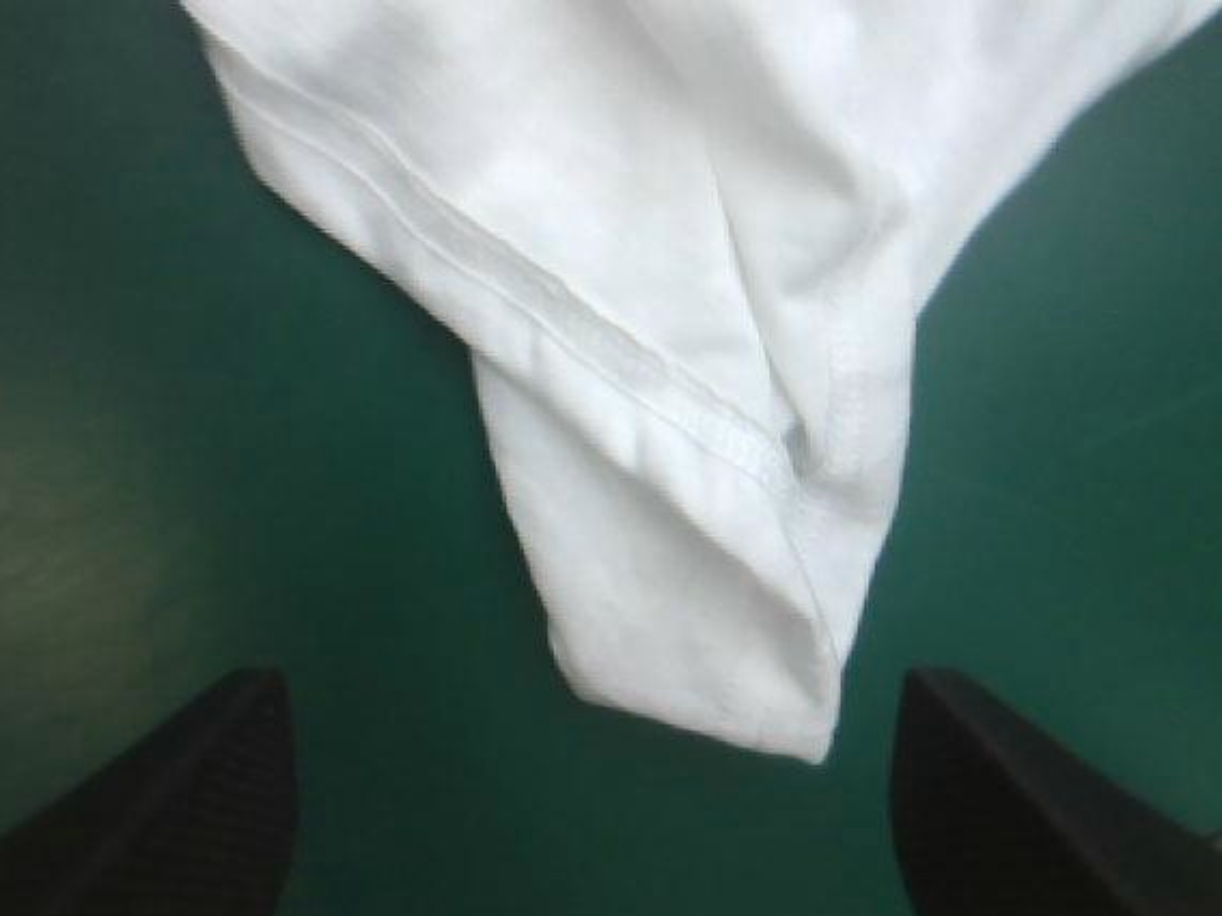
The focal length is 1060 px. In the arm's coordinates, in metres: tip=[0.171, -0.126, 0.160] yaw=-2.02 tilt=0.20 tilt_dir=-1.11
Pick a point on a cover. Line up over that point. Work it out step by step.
Cover: at (623, 486)
Going straight down, the gripper lands at: (549, 560)
Error right in the picture ≈ 0.013 m
Error up in the picture ≈ 0.013 m
Picture right, in the arm's axes = (cos(yaw), sin(yaw)) = (cos(-2.02), sin(-2.02)) = (-0.434, -0.901)
Picture up, in the arm's axes = (-sin(yaw), cos(yaw)) = (0.901, -0.434)
Move = error right × picture right + error up × picture up = 0.013 × (-0.434, -0.901) + 0.013 × (0.901, -0.434) = (0.006, -0.017) m
Goal = tip + move = (0.171, -0.126) + (0.006, -0.017) = (0.177, -0.143) m
Length of the move = √(0.006² + (-0.017)²) = 0.018 m
Lined up already (within 0.02 m)? 0.018 < 0.02, so yes
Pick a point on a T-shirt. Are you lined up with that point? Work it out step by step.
T-shirt: at (667, 324)
Going straight down, the gripper lands at: (549, 560)
Error right in the picture ≈ 0.021 m
Error up in the picture ≈ 0.041 m
Picture right, in the arm's axes = (cos(yaw), sin(yaw)) = (cos(-2.02), sin(-2.02)) = (-0.434, -0.901)
Picture up, in the arm's axes = (-sin(yaw), cos(yaw)) = (0.901, -0.434)
Move = error right × picture right + error up × picture up = 0.021 × (-0.434, -0.901) + 0.041 × (0.901, -0.434) = (0.028, -0.037) m
Goal = tip + move = (0.171, -0.126) + (0.028, -0.037) = (0.199, -0.163) m
Length of the move = √(0.028² + (-0.037)²) = 0.046 m
Lined up (within 0.02 m)? 0.046 ≥ 0.02, so no
